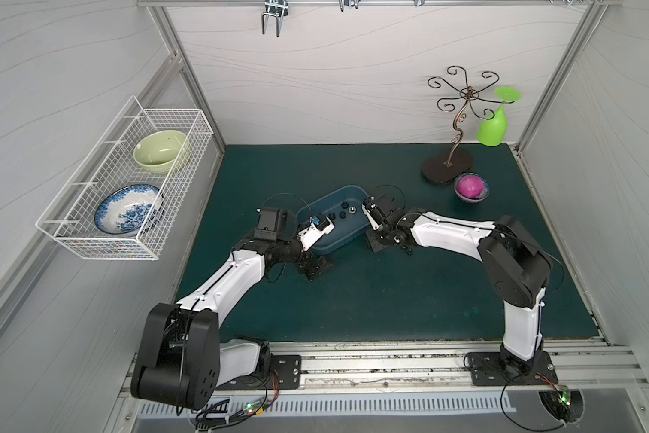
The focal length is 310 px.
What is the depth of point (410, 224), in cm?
67.8
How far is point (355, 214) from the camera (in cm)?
102.9
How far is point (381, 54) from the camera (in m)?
0.96
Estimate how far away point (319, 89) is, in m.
1.10
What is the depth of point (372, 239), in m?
0.85
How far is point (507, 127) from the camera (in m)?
0.98
